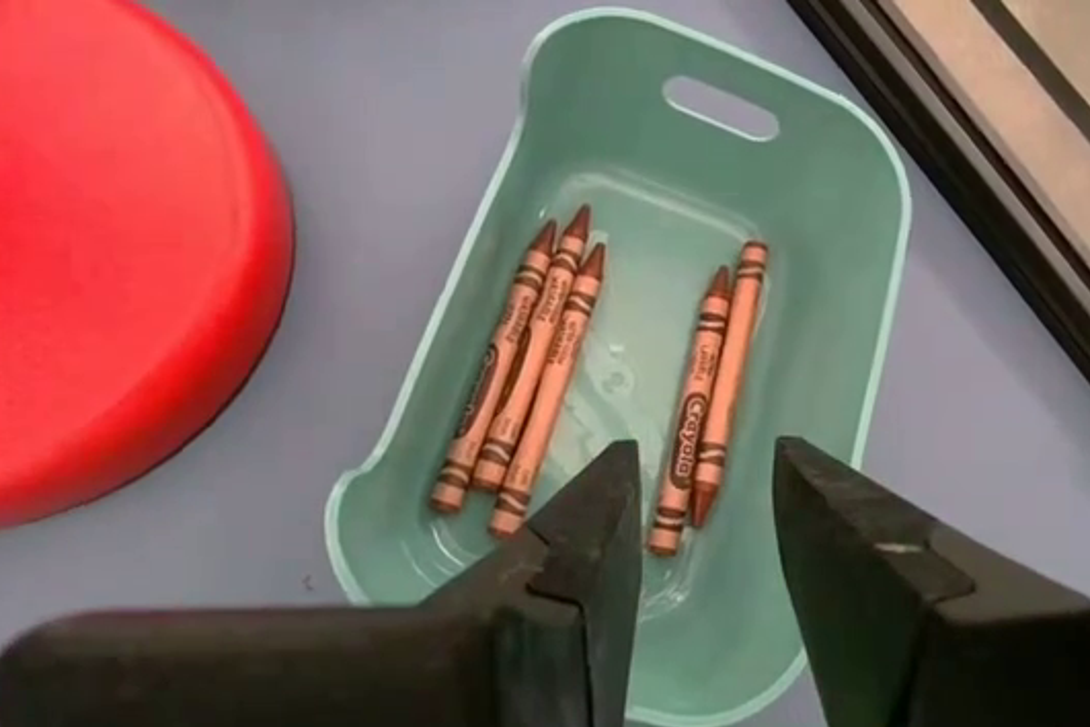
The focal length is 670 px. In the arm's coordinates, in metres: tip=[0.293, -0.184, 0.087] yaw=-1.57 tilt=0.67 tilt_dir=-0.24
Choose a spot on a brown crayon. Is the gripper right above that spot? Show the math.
Brown crayon: at (713, 315)
Spot straight below the gripper: (621, 517)
Offset right in the image ≈ 0.027 m
Offset up in the image ≈ 0.061 m
Image right, in the arm's axes = (cos(yaw), sin(yaw)) = (cos(-1.57), sin(-1.57)) = (0.001, -1.000)
Image up, in the arm's axes = (-sin(yaw), cos(yaw)) = (1.000, 0.001)
Move = offset right × image right + offset up × image up = 0.027 × (0.001, -1.000) + 0.061 × (1.000, 0.001) = (0.061, -0.027) m
Goal = tip + move = (0.293, -0.184) + (0.061, -0.027) = (0.354, -0.211) m
Length of the move = √(0.061² + (-0.027)²) = 0.067 m
Lined up (within 0.02 m)? 0.067 ≥ 0.02, so no
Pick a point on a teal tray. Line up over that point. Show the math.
Teal tray: at (705, 173)
Spot straight below the gripper: (621, 517)
Offset right in the image ≈ 0.023 m
Offset up in the image ≈ 0.104 m
Image right, in the arm's axes = (cos(yaw), sin(yaw)) = (cos(-1.57), sin(-1.57)) = (0.001, -1.000)
Image up, in the arm's axes = (-sin(yaw), cos(yaw)) = (1.000, 0.001)
Move = offset right × image right + offset up × image up = 0.023 × (0.001, -1.000) + 0.104 × (1.000, 0.001) = (0.104, -0.023) m
Goal = tip + move = (0.293, -0.184) + (0.104, -0.023) = (0.397, -0.207) m
Length of the move = √(0.104² + (-0.023)²) = 0.107 m
Already lined up (within 0.02 m)? 0.107 ≥ 0.02, so no
